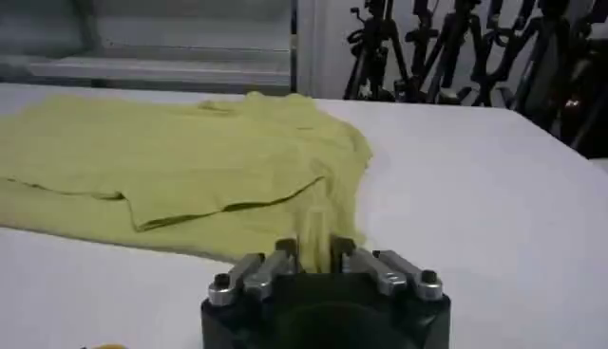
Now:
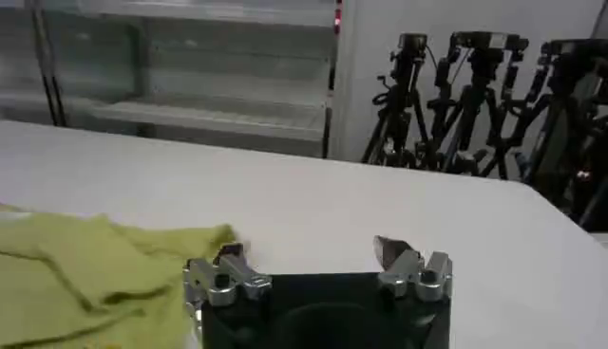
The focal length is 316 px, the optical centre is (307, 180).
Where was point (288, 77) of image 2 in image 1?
[253, 18]
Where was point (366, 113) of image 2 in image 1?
[342, 55]
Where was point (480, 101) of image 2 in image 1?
[464, 30]
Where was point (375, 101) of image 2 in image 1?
[350, 40]
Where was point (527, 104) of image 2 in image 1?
[515, 32]
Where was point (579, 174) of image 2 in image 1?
[568, 103]
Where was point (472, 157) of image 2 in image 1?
[456, 95]
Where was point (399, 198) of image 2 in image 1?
[365, 132]
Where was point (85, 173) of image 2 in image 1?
out of view
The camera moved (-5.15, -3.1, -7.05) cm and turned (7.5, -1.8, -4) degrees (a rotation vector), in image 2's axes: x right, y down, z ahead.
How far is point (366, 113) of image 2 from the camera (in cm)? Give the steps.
In image 1: (342, 55)
Lens distortion: small
With the camera's turn undone = (342, 55) rotated by (-7.5, 1.8, 4) degrees = (357, 103)
Parallax in y = 103 − 113 = -10 px
Pixels from centre = 103 − 180 = -77 px
Depth = (focal length × move down − pixels from centre × move ahead) ÷ parallax = (316 × (-3.1) − (-77) × (-7.05)) ÷ (-10) = (-979.6 − 542.85) ÷ (-10) = -1522.45 ÷ (-10) = 152.2 cm
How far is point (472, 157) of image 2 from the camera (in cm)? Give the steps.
In image 1: (456, 95)
Lens distortion: small
With the camera's turn undone = (456, 95) rotated by (-7.5, 1.8, 4) degrees = (469, 148)
Parallax in y = 148 − 157 = -9 px, too small to triangulate
Depth ≈ 120.9 cm
